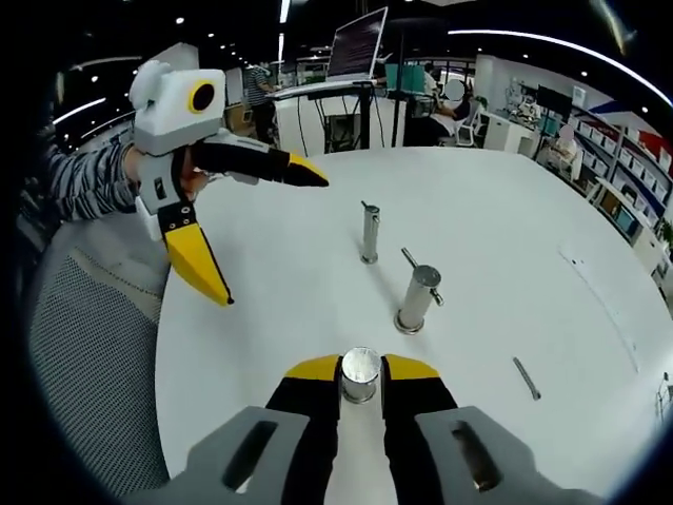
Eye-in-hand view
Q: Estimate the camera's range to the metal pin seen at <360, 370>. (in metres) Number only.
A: 0.095
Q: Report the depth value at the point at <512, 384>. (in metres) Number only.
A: 0.120
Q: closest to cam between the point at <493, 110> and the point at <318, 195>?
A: point at <318, 195>
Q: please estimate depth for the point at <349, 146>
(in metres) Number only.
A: 2.348
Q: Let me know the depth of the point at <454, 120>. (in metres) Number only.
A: 1.856
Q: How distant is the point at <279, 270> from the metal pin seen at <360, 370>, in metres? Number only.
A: 0.159
